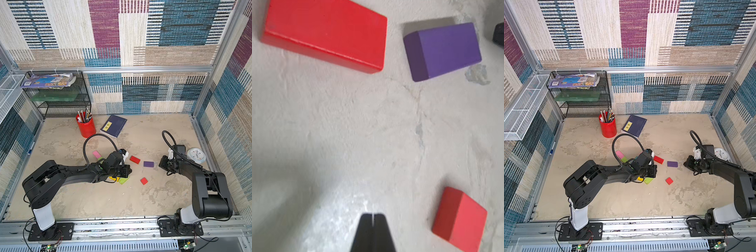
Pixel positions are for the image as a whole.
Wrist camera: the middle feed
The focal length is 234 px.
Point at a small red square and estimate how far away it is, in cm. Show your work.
Pixel: (459, 222)
Opposite edges: (435, 213), (484, 229)
Span in pixels = sqrt((484 - 435)**2 + (229 - 213)**2) = 52 px
Physical span ~ 3.5 cm
Depth = focal length * physical span / span in pixels = 234 * 3.5 / 52 = 15.8 cm
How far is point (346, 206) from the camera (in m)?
0.118
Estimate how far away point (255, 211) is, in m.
0.095
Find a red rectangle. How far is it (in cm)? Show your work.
Pixel: (323, 21)
Opposite edges: (268, 4), (386, 39)
Span in pixels = sqrt((386 - 268)**2 + (39 - 4)**2) = 123 px
Physical span ~ 5.7 cm
Depth = focal length * physical span / span in pixels = 234 * 5.7 / 123 = 10.8 cm
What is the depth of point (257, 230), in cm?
9.5
